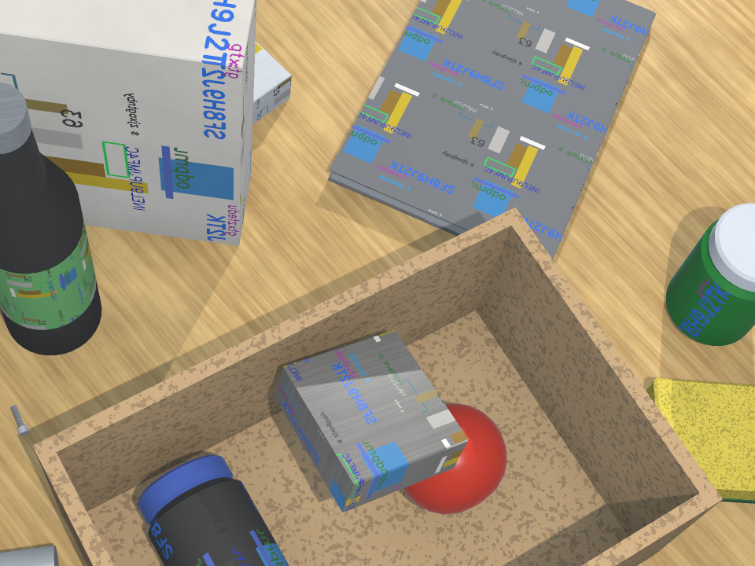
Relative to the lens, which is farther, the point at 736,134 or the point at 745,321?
the point at 736,134

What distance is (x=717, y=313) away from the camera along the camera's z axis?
31.39 inches

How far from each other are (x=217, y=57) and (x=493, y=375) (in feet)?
0.929

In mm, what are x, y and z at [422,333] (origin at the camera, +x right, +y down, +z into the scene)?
(29, 33, 811)

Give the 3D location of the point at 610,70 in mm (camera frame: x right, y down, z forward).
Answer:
(170, -155, 917)

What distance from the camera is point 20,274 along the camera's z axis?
688mm

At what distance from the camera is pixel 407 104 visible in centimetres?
88.5

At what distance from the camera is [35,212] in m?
0.651

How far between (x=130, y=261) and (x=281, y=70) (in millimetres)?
169

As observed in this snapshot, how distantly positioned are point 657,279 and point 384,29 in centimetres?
27.0

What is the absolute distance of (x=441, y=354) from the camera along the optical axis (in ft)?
2.675

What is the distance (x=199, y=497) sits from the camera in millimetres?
696

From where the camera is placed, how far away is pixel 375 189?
33.54 inches

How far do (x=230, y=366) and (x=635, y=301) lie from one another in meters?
0.310

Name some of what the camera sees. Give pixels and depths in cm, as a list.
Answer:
- jar [206, 518]: 69.1 cm
- box [369, 419]: 68.4 cm

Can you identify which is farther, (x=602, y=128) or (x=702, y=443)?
(x=602, y=128)

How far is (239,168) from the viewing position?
74.9 centimetres

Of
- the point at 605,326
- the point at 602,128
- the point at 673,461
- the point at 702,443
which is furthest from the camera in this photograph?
the point at 602,128
